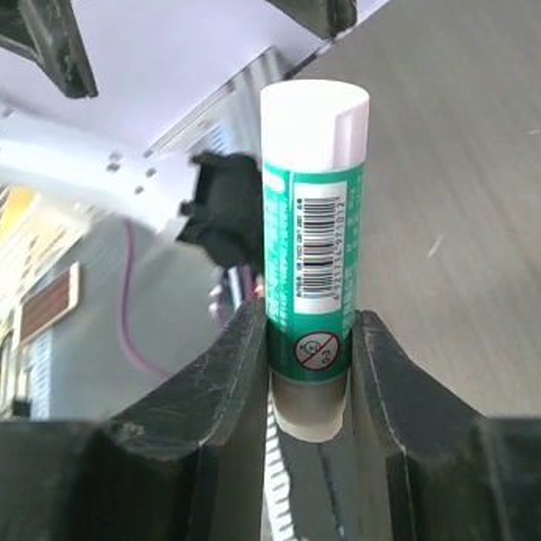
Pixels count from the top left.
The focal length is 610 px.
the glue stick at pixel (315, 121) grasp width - 0.018 m.
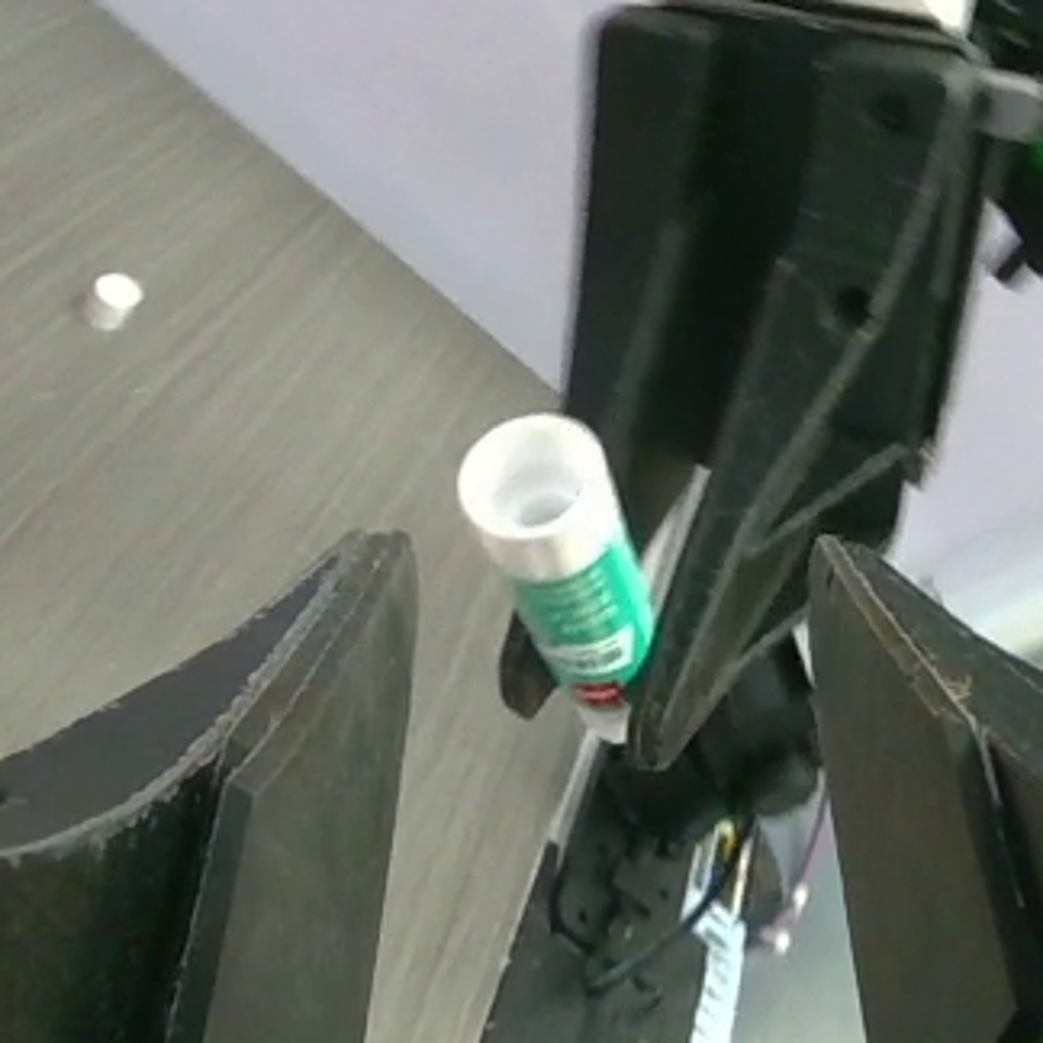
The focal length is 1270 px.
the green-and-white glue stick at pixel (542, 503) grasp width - 0.017 m.
